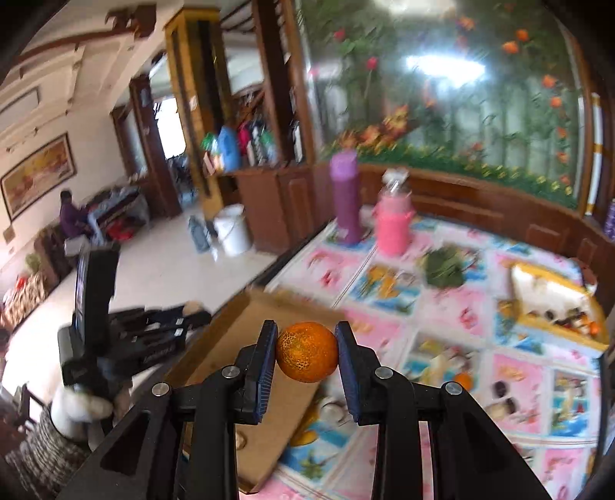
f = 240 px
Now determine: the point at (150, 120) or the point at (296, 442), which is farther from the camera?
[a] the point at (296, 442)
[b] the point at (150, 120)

b

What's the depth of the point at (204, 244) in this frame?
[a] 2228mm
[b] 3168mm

a

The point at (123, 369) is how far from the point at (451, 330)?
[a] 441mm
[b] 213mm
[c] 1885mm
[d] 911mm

a

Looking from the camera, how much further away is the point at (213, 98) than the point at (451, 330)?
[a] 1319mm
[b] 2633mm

a

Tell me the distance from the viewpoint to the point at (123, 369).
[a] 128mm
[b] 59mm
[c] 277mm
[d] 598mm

a

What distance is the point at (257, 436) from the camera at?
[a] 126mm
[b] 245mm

b

